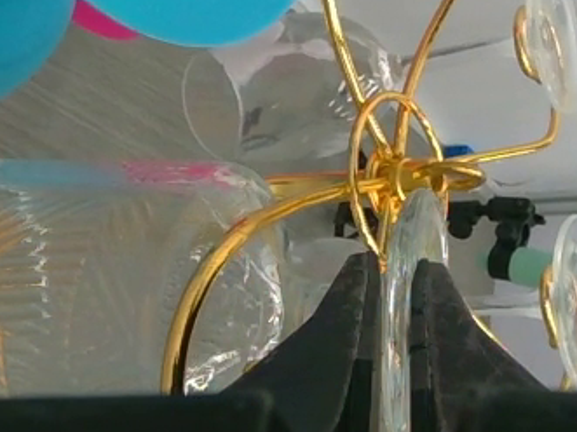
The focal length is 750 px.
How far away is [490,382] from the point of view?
8.1cm

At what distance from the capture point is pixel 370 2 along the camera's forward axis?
0.729m

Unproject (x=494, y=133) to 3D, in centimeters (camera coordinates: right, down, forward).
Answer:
(25.7, -10.3, 90.8)

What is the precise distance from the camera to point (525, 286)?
1.989 feet

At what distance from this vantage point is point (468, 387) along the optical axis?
0.080m

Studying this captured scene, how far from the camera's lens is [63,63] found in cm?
52.2

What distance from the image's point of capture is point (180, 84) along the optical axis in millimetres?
603

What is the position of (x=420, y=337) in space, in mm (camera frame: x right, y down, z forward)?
(17, 16, 97)

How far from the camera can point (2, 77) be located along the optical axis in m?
0.221

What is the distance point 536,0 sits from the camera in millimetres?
294

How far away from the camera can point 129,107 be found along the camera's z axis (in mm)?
563
